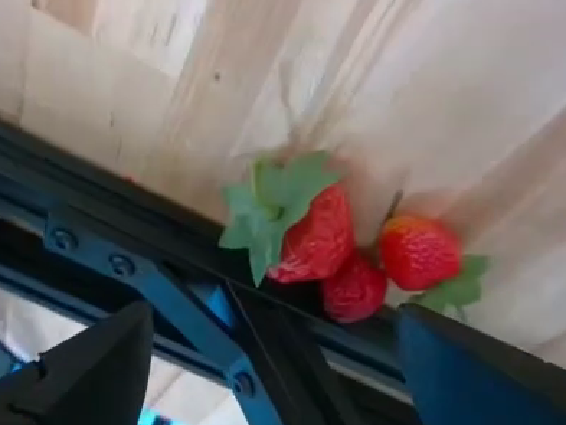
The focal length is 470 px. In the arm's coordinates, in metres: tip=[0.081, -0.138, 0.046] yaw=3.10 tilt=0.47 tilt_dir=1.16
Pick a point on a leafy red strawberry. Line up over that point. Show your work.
Leafy red strawberry: pixel (291, 226)
Going straight down, the gripper lands at: (288, 233)
Gap right in the picture ≈ 0.001 m
Gap up in the picture ≈ 0.002 m
Picture right, in the arm's axes = (cos(yaw), sin(yaw)) = (cos(3.10), sin(3.10)) = (-0.999, 0.042)
Picture up, in the arm's axes = (-sin(yaw), cos(yaw)) = (-0.042, -0.999)
Move = gap right * picture right + gap up * picture up = 0.001 * (-0.999, 0.042) + 0.002 * (-0.042, -0.999) = (-0.001, -0.002) m
New position = tip + move = (0.081, -0.138) + (-0.001, -0.002) = (0.080, -0.140) m
Length of the move = sqrt((-0.001)^2 + (-0.002)^2) = 0.002 m
Lined up before the move (within 0.02 m)? 0.002 < 0.02, so yes
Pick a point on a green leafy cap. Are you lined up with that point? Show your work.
Green leafy cap: pixel (268, 200)
Going straight down, the gripper lands at: (288, 233)
Gap right in the picture ≈ -0.007 m
Gap up in the picture ≈ 0.005 m
Picture right, in the arm's axes = (cos(yaw), sin(yaw)) = (cos(3.10), sin(3.10)) = (-0.999, 0.042)
Picture up, in the arm's axes = (-sin(yaw), cos(yaw)) = (-0.042, -0.999)
Move = gap right * picture right + gap up * picture up = -0.007 * (-0.999, 0.042) + 0.005 * (-0.042, -0.999) = (0.007, -0.005) m
New position = tip + move = (0.081, -0.138) + (0.007, -0.005) = (0.088, -0.143) m
Length of the move = sqrt(0.007^2 + (-0.005)^2) = 0.009 m
Lined up (within 0.02 m)? 0.009 < 0.02, so yes
